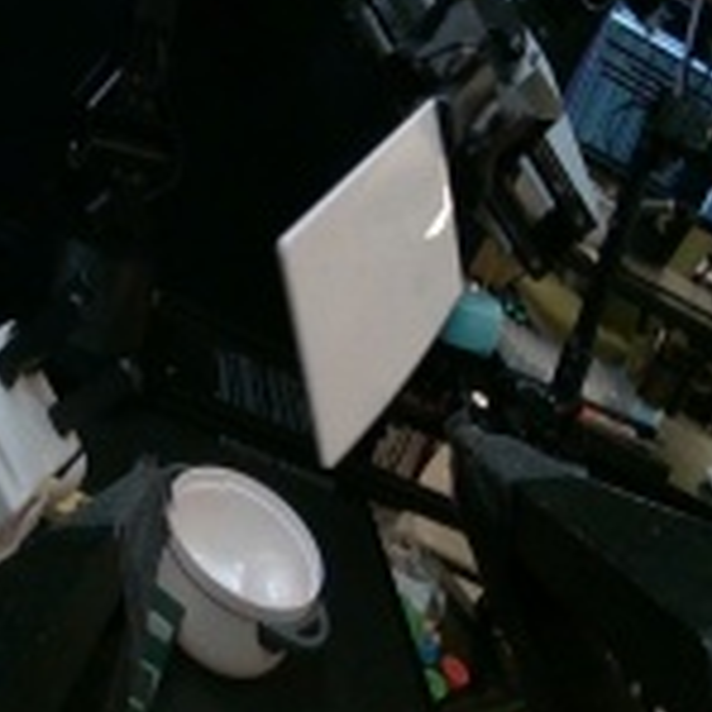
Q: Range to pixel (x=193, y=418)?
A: 69.8 cm.
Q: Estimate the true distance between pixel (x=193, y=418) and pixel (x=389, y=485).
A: 22.0 cm.
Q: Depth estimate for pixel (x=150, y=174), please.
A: 62.6 cm.
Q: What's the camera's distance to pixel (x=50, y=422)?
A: 38.5 cm.
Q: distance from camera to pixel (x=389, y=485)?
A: 79.8 cm.
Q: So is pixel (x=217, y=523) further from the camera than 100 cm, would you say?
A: No.
